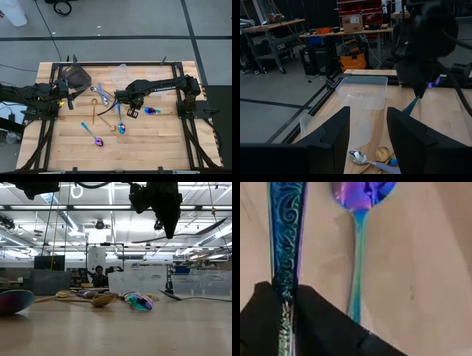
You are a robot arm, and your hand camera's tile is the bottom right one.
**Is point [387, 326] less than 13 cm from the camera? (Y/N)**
N

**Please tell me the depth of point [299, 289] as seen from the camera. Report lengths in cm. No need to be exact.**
About 10 cm

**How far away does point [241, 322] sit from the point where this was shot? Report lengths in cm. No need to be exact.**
About 8 cm

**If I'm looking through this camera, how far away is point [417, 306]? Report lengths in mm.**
About 305 mm

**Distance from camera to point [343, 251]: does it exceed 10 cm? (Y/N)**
Y

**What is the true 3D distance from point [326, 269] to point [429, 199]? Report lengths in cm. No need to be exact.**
About 8 cm

